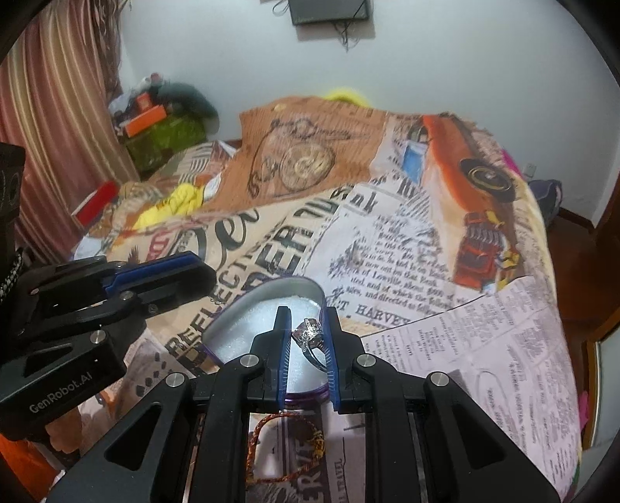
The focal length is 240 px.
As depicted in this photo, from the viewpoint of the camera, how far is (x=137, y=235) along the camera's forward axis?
325mm

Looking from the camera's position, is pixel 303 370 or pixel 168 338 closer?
pixel 303 370

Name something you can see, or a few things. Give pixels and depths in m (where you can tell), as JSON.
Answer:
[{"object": "braided orange bracelet", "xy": [279, 450]}, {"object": "stone", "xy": [308, 334], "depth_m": 0.120}, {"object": "heart-shaped purple tin", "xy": [268, 306], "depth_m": 0.189}, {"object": "curtain", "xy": [50, 124]}]

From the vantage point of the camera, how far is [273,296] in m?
0.20

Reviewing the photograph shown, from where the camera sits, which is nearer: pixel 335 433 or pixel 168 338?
pixel 335 433

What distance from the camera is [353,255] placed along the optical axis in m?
0.24

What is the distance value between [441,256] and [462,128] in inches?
20.14

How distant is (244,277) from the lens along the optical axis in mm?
241

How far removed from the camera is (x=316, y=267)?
0.24 m

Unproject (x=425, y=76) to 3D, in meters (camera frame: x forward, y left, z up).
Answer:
(0.890, -0.603, 0.905)

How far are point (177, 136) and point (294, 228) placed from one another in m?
1.51

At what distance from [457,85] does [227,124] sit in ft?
4.87

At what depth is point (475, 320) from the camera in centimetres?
17.1

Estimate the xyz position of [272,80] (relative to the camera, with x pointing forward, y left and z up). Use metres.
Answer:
(1.149, 0.211, 1.016)

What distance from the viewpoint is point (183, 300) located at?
10.2cm

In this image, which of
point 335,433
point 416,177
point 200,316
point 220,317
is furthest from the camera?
point 416,177

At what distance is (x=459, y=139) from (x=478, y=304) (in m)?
0.51

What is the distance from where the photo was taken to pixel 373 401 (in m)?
0.06
